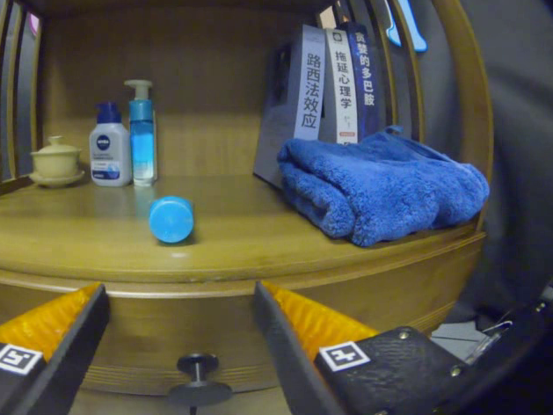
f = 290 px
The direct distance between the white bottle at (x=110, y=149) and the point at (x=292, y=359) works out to 40 centimetres.
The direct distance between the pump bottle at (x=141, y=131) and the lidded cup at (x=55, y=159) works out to 15 centimetres.
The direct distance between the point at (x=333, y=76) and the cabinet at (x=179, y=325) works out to 37 centimetres.
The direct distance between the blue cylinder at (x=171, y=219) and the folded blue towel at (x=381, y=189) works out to 15 centimetres.
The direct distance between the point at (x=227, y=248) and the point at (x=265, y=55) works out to 46 centimetres.
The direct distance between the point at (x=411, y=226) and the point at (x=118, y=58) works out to 53 centimetres.
